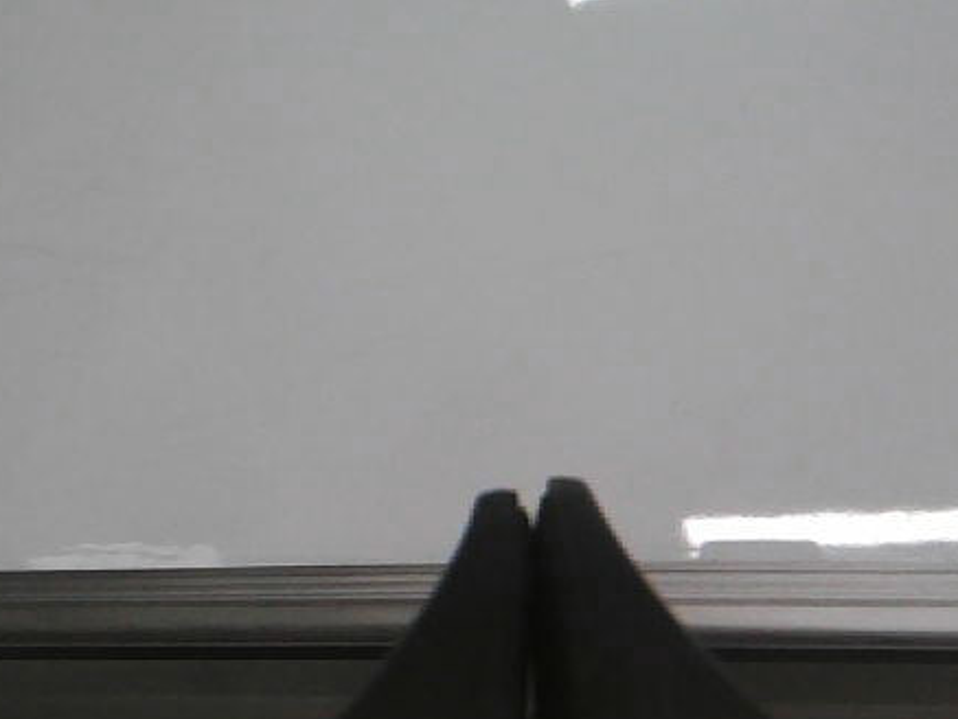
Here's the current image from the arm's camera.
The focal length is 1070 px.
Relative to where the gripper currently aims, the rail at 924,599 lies 0.099 m right and 0.103 m down.
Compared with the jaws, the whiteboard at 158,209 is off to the left.
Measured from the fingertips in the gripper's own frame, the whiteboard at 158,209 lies 0.121 m left, 0.033 m down and 0.241 m forward.
